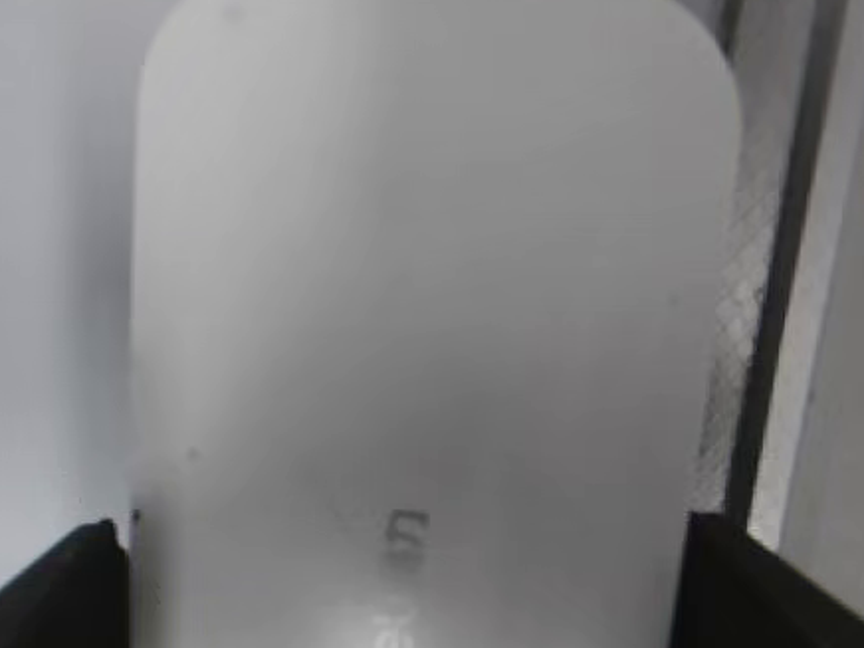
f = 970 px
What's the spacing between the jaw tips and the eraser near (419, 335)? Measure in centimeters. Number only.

3.4

